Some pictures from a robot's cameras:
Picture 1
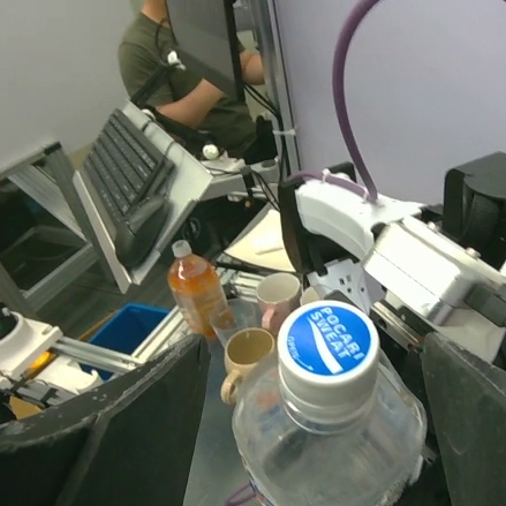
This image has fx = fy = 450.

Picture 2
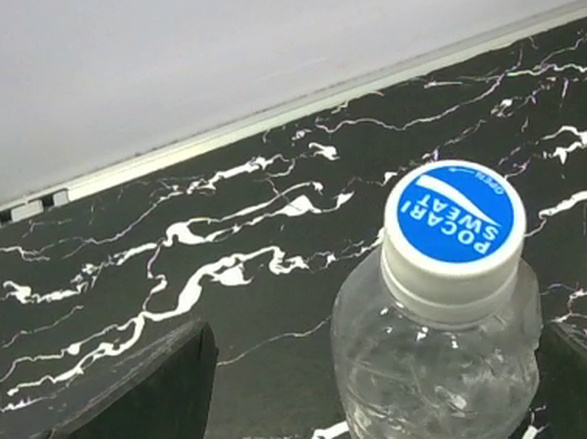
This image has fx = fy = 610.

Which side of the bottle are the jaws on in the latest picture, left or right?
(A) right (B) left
B
